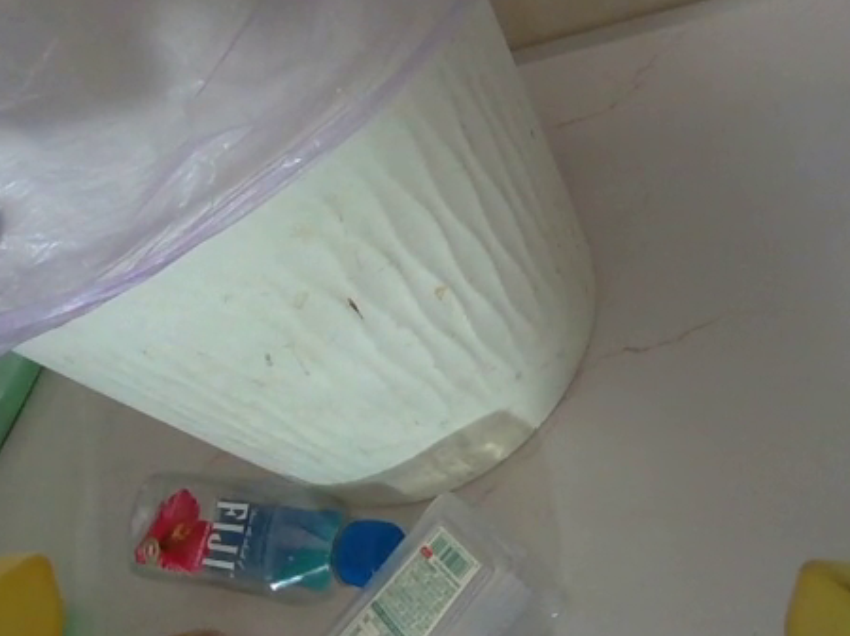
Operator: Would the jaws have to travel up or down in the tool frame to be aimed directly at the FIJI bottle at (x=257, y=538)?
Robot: down
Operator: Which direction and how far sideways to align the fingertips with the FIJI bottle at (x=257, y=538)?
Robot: left: 3.0 inches
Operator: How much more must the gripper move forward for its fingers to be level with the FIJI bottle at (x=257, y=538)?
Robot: 7.7 inches
